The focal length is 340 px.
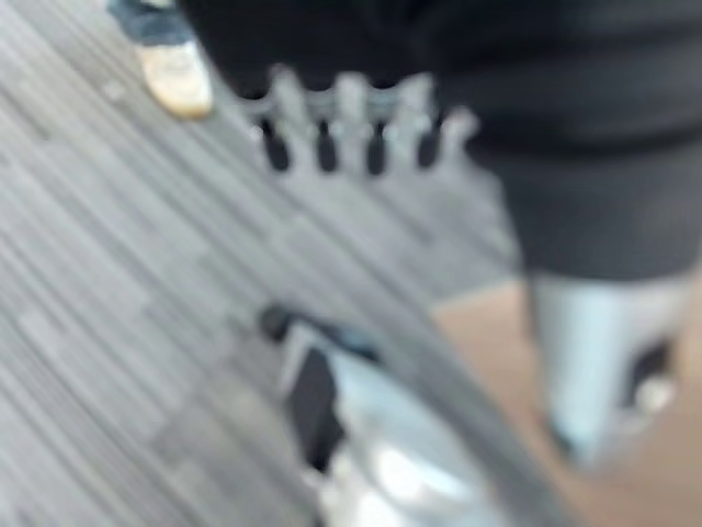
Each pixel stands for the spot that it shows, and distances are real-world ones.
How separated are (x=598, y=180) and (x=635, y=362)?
0.100 meters

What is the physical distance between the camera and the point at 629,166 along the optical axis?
84 mm

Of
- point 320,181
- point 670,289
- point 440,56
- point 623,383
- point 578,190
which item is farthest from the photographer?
point 320,181

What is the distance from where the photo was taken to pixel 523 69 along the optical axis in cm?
7.6

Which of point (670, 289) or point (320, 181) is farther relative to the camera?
point (320, 181)

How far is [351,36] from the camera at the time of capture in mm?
77

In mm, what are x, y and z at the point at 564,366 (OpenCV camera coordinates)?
(91, 37, 152)

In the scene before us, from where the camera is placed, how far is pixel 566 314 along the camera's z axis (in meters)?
0.132

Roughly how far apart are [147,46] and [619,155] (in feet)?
2.276

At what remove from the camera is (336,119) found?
4.85 inches

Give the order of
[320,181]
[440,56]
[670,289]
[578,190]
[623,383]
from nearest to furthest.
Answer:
1. [440,56]
2. [578,190]
3. [670,289]
4. [623,383]
5. [320,181]

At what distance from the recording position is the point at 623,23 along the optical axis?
0.209 feet

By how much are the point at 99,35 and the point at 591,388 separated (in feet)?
2.872

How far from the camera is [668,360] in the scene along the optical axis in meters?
0.152

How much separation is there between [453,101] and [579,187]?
0.046 m

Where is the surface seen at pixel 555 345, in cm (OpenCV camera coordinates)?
(8.4, 2.6, 14.7)

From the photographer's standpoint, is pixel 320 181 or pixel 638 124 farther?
pixel 320 181

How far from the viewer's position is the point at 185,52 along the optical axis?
56.0cm

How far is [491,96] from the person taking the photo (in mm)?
81

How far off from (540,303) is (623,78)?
0.274ft

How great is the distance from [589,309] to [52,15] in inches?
36.99

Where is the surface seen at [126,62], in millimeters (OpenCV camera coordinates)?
(-405, -387, 600)

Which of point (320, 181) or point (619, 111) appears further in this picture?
point (320, 181)
